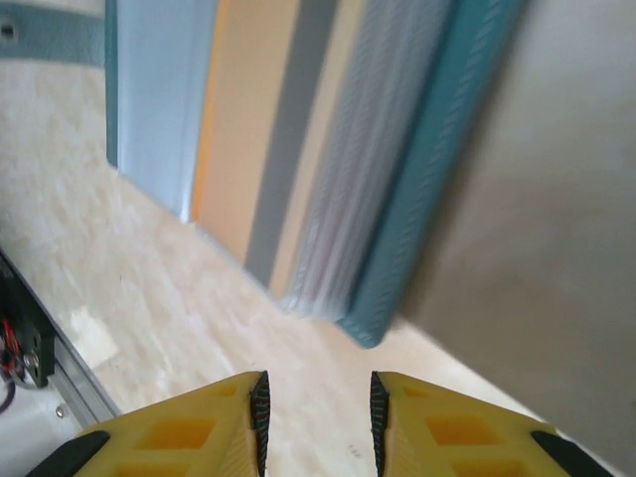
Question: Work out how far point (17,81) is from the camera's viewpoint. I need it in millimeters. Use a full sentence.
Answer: Point (17,81) has a depth from the camera of 255 mm.

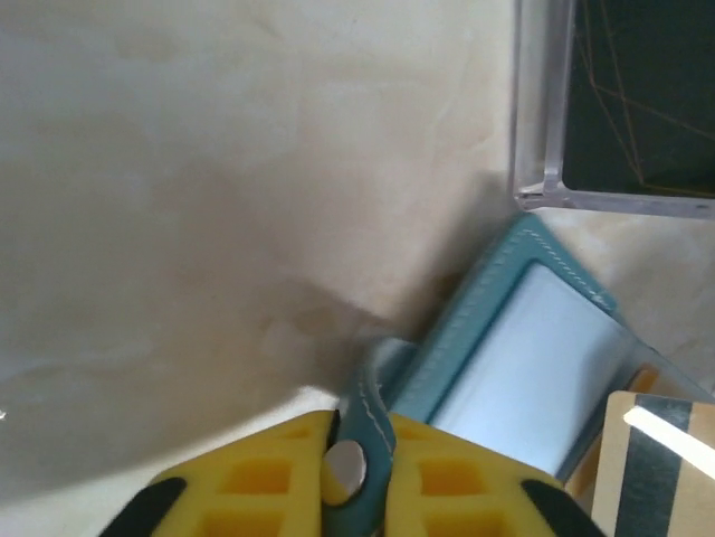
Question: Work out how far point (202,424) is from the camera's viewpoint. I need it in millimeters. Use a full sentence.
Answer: Point (202,424) has a depth from the camera of 94 mm.

